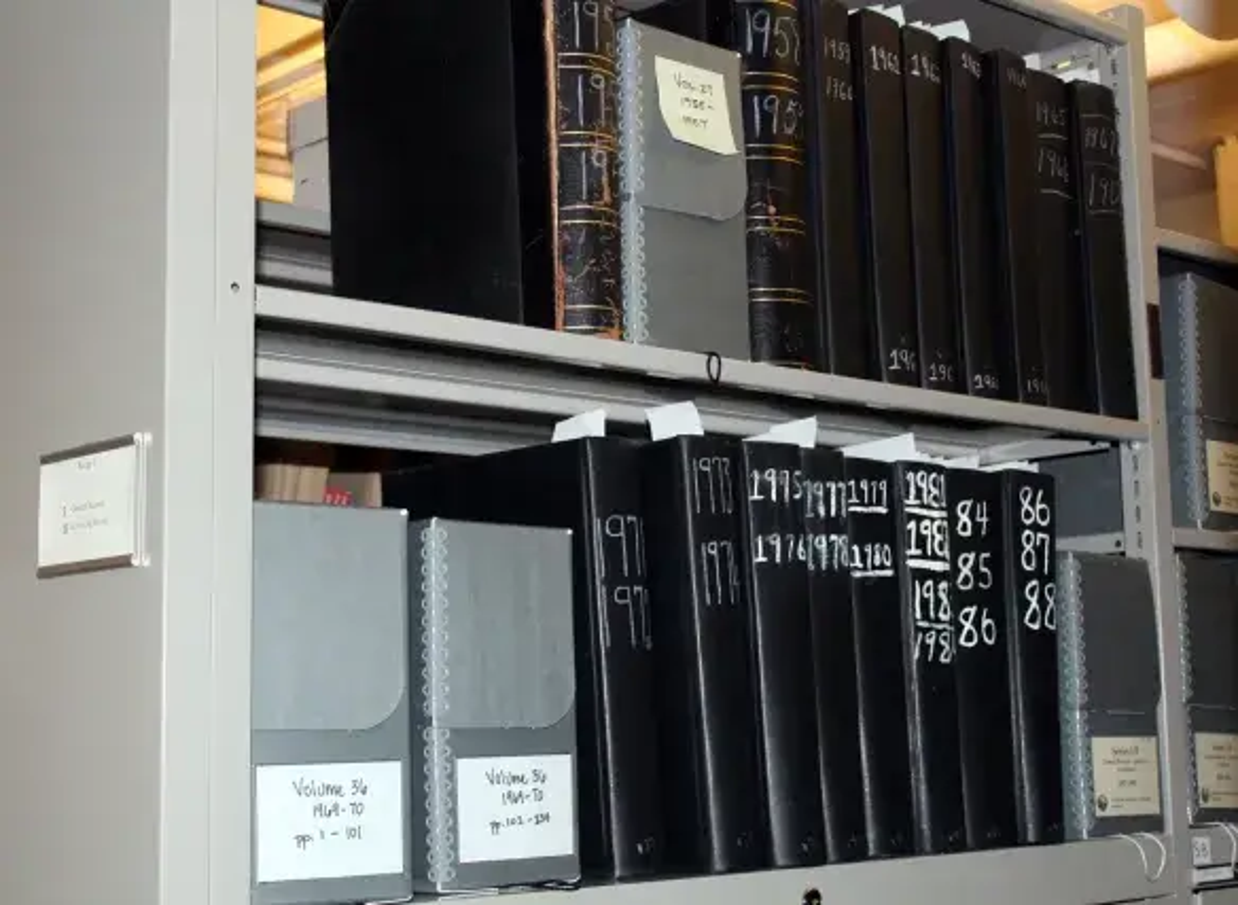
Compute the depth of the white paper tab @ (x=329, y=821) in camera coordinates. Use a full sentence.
The white paper tab @ (x=329, y=821) has a depth from the camera of 1.74 m.

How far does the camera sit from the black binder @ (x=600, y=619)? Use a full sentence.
The black binder @ (x=600, y=619) appears at a camera distance of 1.94 m.

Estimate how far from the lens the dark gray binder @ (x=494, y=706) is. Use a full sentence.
The range from the camera to the dark gray binder @ (x=494, y=706) is 1.84 m.

